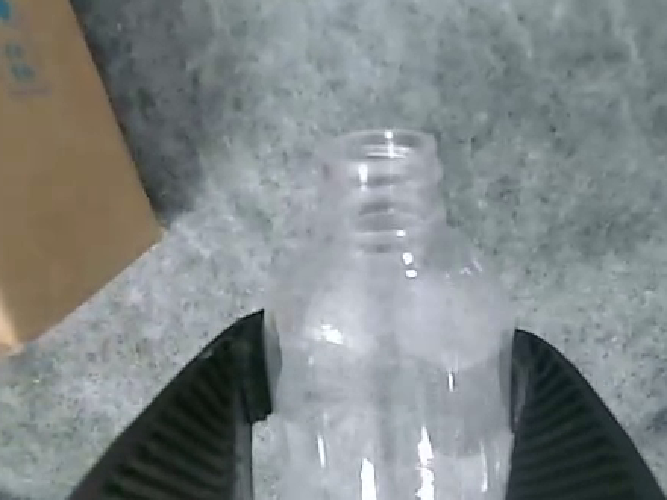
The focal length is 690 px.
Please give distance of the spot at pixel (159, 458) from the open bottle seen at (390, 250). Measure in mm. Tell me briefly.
Roughly 61 mm in a straight line.
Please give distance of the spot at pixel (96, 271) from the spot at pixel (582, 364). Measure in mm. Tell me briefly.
Roughly 104 mm in a straight line.
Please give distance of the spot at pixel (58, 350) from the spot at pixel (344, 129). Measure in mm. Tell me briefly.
Roughly 85 mm in a straight line.
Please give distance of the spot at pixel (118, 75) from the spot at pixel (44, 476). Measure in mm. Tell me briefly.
Roughly 101 mm in a straight line.
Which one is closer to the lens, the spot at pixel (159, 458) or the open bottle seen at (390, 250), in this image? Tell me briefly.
Pretty sure it's the spot at pixel (159, 458).
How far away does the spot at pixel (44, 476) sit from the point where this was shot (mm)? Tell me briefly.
177 mm, roughly.
